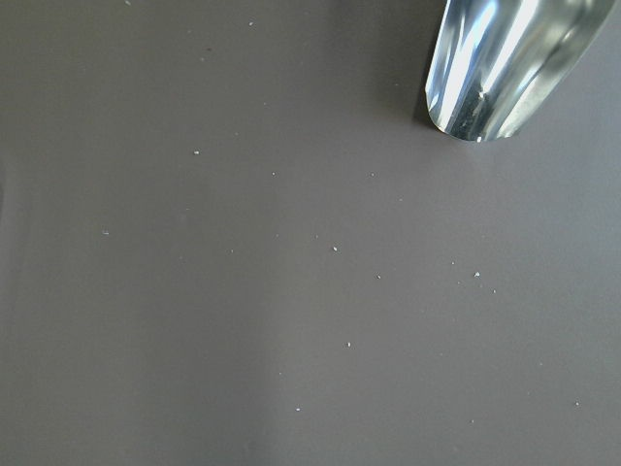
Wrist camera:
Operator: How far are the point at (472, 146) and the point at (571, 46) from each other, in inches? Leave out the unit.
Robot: 3.3
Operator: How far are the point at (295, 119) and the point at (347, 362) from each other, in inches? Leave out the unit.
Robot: 7.0
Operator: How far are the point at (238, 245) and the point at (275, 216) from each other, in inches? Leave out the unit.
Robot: 1.3
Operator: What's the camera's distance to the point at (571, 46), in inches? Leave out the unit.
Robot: 11.3
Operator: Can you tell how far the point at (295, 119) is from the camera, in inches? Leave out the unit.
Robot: 12.4
